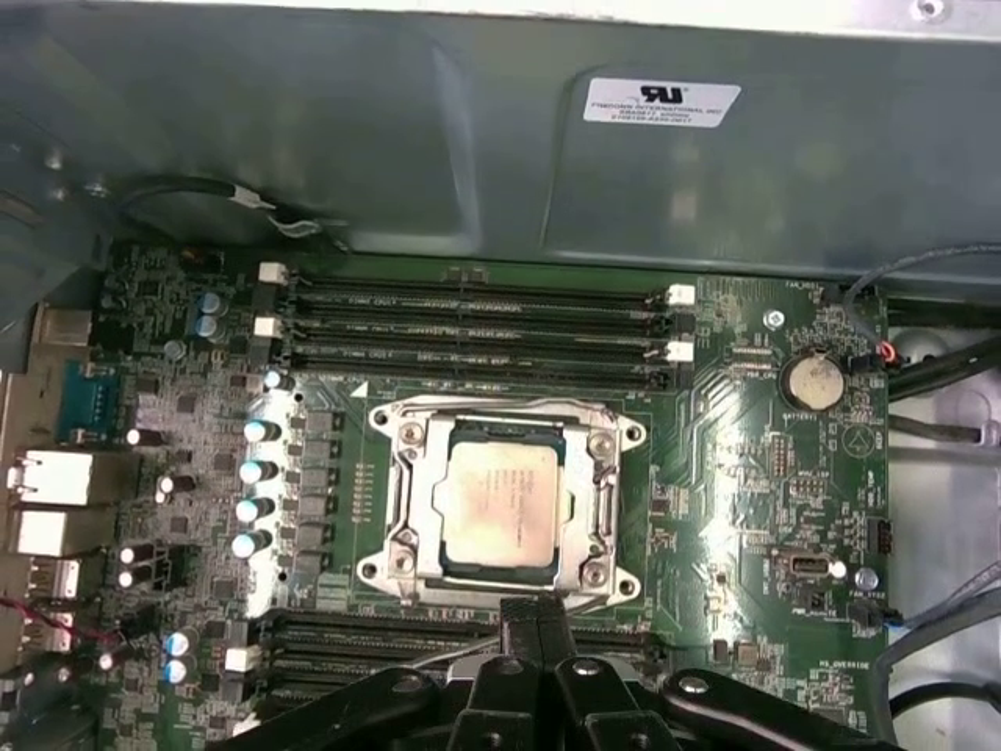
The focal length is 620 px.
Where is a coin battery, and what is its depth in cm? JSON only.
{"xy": [814, 380], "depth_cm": 22.7}
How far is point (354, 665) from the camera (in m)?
0.22
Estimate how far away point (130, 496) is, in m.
0.23
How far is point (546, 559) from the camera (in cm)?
21.9
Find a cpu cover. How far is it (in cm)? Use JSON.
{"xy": [602, 501], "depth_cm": 22.2}
